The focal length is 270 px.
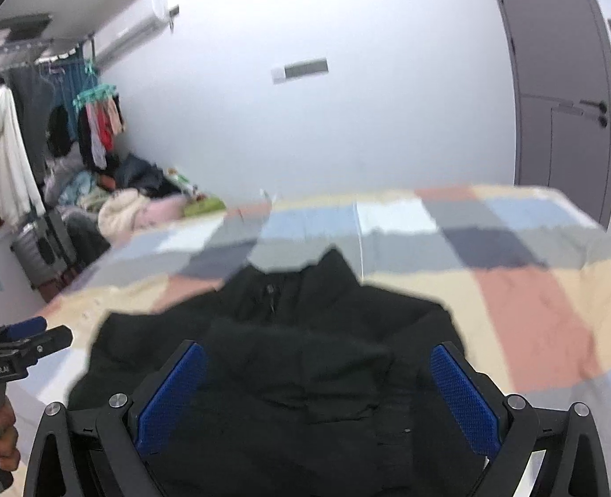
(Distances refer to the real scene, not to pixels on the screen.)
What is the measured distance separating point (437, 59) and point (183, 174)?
1.88 metres

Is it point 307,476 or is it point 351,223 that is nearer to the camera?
point 307,476

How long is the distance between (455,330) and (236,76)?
1.79m

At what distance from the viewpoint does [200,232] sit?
0.81m

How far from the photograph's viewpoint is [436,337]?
260 millimetres

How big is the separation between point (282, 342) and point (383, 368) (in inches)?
3.36

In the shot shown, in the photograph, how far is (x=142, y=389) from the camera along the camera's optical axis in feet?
0.23

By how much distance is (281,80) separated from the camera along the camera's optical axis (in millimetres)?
1445

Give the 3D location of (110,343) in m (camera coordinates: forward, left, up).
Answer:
(0.259, 0.244, -0.113)

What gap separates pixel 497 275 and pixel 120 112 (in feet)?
6.90

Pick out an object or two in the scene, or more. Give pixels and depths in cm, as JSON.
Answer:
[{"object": "bed", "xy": [538, 315], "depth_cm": 28.5}]

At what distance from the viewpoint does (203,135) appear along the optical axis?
1666 millimetres

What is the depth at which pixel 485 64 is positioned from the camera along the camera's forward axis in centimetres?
113.8

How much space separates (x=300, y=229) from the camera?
685mm

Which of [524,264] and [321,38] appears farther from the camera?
[321,38]

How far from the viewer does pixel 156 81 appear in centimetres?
147.5

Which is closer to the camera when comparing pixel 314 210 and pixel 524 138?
pixel 314 210

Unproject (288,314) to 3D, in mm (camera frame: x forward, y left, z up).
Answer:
(349, 23, -86)
